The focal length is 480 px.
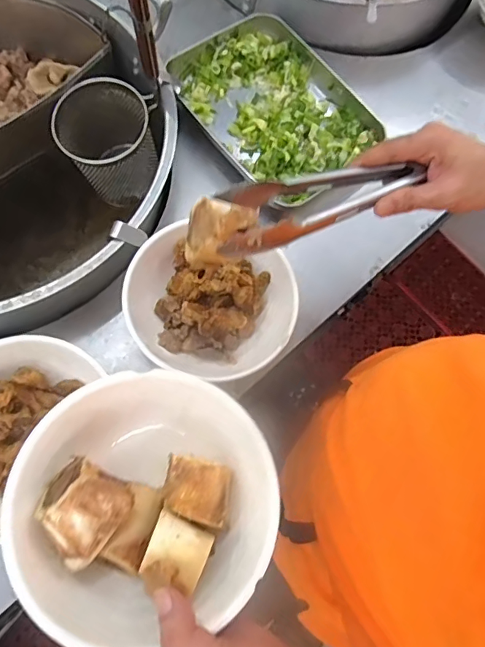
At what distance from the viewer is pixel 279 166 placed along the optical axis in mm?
606

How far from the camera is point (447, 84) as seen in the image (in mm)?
704

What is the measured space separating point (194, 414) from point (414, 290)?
1.314 meters

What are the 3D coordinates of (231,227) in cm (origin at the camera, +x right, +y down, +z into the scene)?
(-0.9, -7.6, 37.5)

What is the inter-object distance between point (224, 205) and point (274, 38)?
40.4 centimetres

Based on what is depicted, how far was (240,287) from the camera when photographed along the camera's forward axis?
51.8cm

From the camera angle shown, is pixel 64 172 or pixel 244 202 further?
pixel 64 172

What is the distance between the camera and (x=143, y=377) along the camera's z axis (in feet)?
1.193

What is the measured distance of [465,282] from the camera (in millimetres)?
1571

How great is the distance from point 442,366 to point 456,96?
0.523m

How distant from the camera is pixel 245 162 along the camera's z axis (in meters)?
0.617

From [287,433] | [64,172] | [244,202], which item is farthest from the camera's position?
[287,433]

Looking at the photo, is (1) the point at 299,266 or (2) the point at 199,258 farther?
(1) the point at 299,266

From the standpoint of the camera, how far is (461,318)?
154.3 centimetres

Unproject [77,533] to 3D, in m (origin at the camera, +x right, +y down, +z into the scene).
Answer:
(-0.111, 0.140, 0.324)

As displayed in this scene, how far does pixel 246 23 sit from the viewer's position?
0.638 metres

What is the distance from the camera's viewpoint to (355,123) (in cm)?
62.2

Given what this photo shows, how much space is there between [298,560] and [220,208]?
1.199 feet

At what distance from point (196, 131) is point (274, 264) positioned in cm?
21.6

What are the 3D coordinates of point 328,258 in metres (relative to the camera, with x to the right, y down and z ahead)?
(0.109, -0.083, 0.611)

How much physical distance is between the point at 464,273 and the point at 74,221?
50.10 inches

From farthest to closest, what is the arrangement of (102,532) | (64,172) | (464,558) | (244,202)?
(64,172) → (244,202) → (102,532) → (464,558)

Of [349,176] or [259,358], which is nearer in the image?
[349,176]
